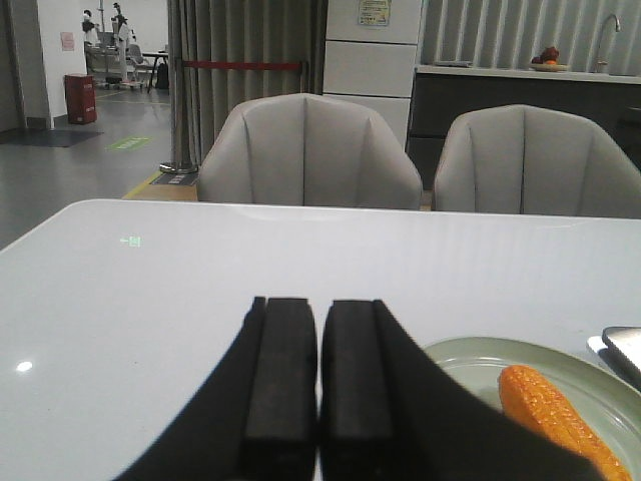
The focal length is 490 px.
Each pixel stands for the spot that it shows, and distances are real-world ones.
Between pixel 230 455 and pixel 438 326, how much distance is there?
18.86 inches

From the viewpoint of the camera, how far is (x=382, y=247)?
719 millimetres

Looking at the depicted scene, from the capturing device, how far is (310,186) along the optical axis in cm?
116.8

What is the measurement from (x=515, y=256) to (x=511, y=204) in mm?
531

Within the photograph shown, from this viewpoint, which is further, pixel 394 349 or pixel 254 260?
pixel 254 260

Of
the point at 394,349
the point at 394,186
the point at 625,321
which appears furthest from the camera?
the point at 394,186

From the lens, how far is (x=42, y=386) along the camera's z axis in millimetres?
402

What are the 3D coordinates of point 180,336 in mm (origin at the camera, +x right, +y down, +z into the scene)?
(-136, 114, 478)

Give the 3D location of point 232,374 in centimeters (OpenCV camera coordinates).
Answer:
(-1.5, 2.7, 8.4)

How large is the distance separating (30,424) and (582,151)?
118.9 centimetres

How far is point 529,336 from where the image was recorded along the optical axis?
1.667 feet

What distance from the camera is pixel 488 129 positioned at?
3.883ft

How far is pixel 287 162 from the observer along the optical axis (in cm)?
115.1

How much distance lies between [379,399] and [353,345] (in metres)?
0.015

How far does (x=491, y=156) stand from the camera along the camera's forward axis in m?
1.178

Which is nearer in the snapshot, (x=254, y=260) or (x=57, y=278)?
(x=57, y=278)

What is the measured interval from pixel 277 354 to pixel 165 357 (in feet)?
1.284

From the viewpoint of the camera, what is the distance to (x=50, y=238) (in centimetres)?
69.0

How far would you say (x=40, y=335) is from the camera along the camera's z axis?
1.545ft

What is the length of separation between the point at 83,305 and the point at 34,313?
0.045 m

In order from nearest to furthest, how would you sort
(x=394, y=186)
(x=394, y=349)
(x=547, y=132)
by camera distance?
(x=394, y=349), (x=394, y=186), (x=547, y=132)

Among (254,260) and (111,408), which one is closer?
(111,408)

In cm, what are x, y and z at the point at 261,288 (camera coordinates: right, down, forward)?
(-7.0, 8.2, 58.0)
